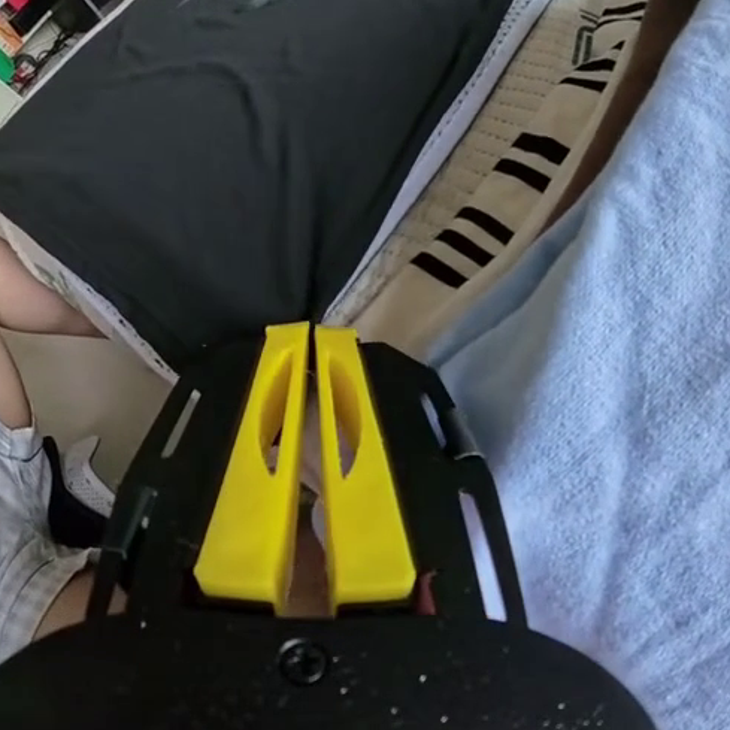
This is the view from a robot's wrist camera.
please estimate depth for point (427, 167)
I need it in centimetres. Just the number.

30.5

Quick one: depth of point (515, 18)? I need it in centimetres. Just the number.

32.3

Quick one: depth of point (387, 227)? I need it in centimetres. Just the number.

29.5

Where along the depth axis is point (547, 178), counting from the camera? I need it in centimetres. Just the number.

27.3

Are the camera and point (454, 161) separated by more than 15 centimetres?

Yes

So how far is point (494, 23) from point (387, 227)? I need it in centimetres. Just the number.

25.1

